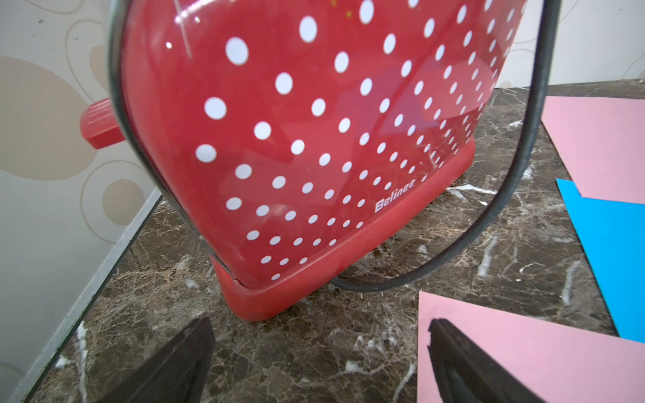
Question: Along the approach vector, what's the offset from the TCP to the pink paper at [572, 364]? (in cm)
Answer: 2.1cm ahead.

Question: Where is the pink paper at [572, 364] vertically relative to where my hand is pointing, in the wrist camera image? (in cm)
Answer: Approximately 6.2cm down.

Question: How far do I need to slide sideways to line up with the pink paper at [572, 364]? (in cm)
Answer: About 16.0cm right, I think.

